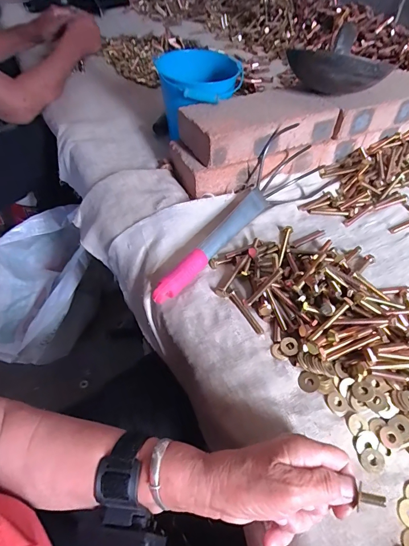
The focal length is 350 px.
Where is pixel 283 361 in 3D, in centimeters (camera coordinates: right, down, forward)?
(8.7, 9.7, 37.8)

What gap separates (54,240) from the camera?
2.913ft

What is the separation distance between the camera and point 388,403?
1.155 feet

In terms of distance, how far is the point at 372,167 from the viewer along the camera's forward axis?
575 millimetres

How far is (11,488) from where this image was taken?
285mm

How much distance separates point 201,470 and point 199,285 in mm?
219

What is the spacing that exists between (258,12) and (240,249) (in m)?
0.88

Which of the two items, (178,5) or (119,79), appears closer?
(119,79)

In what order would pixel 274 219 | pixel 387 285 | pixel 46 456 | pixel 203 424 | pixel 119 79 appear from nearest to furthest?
pixel 46 456, pixel 203 424, pixel 387 285, pixel 274 219, pixel 119 79

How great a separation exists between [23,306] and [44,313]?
4.35 inches

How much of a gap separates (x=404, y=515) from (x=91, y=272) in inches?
36.69

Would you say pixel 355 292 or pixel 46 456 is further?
pixel 355 292

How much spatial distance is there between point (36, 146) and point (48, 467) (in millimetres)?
707

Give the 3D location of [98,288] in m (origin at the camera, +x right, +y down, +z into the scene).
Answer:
(-0.323, 0.048, 1.049)

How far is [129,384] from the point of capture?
1.620ft

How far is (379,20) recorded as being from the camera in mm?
838

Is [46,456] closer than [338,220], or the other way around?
[46,456]

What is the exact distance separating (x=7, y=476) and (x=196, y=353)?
20.1cm

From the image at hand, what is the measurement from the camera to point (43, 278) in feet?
2.78

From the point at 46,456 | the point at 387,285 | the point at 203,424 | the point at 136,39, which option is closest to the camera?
the point at 46,456

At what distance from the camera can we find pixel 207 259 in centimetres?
45.1

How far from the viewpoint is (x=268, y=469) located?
0.25 meters

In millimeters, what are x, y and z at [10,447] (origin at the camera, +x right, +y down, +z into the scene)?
(-161, 144, 286)
